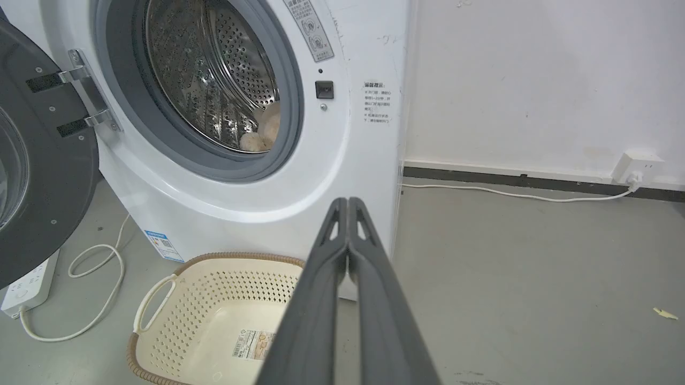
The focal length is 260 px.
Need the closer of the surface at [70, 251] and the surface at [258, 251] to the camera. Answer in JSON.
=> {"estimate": "surface at [258, 251]"}
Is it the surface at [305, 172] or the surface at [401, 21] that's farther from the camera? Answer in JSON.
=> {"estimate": "surface at [305, 172]"}
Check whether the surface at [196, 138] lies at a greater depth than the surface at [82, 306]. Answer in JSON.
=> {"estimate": false}
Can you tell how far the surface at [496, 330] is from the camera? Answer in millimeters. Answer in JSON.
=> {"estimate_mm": 531}
